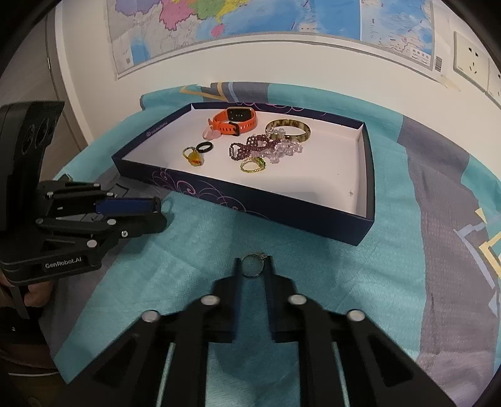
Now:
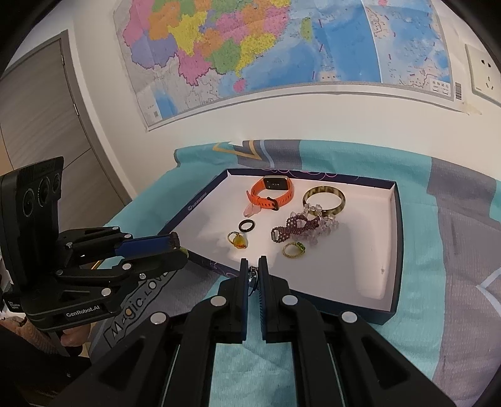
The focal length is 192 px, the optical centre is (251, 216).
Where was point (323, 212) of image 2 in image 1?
[286, 137]
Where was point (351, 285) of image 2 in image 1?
[317, 201]
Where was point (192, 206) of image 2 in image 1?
[151, 133]
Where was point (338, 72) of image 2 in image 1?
[318, 25]
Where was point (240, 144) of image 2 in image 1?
[208, 86]
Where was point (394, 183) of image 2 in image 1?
[362, 123]
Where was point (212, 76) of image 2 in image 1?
[192, 21]
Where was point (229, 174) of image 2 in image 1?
[192, 108]
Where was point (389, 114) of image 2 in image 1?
[364, 69]
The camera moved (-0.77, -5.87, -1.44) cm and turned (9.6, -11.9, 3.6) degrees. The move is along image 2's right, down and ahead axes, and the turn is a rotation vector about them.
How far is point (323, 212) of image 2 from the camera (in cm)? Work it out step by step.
In image 1: (286, 137)
Lens distortion: too large to triangulate
Depth by eye ≈ 23.1 cm
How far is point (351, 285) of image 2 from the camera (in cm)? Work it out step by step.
In image 1: (317, 201)
Lens distortion: too large to triangulate
Depth by eye ≈ 16.0 cm
